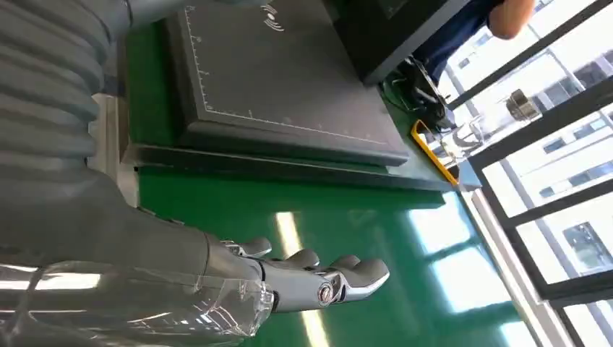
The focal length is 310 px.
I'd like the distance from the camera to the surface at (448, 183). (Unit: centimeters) Roughly 68.2cm from the viewpoint.
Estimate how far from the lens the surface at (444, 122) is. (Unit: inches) 30.0in or so.
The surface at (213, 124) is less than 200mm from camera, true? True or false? False
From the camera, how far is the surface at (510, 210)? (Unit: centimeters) About 293.7cm.
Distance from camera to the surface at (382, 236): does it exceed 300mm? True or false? True
